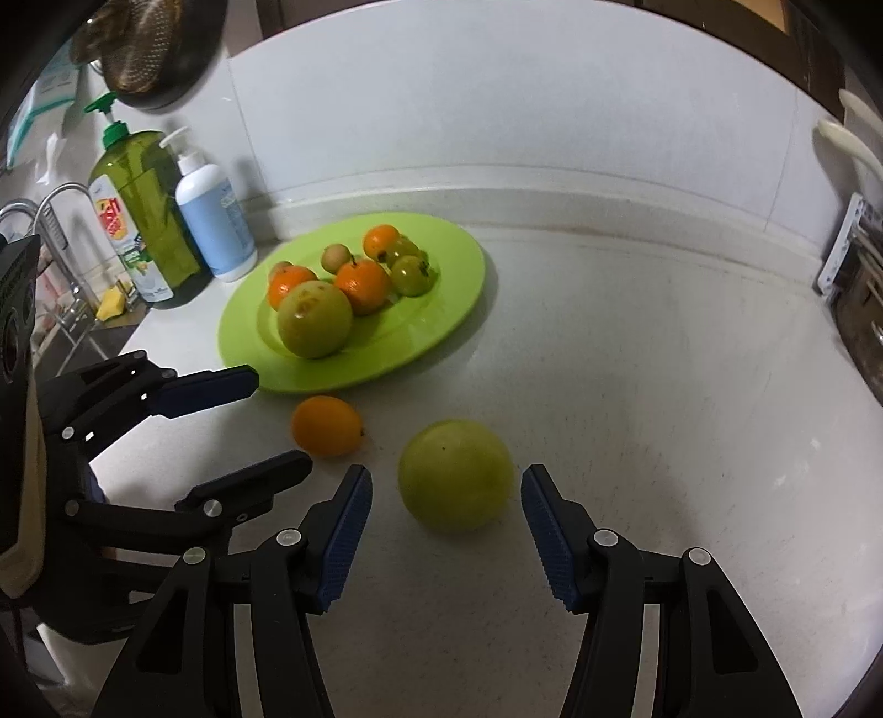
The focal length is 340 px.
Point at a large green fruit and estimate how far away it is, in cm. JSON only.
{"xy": [455, 469], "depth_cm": 12.4}
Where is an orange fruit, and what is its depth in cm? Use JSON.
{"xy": [326, 427], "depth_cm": 15.9}
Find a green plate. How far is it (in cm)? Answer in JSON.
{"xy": [384, 340], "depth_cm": 21.2}
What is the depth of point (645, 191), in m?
0.256
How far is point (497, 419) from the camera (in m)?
0.185
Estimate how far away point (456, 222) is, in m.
0.320
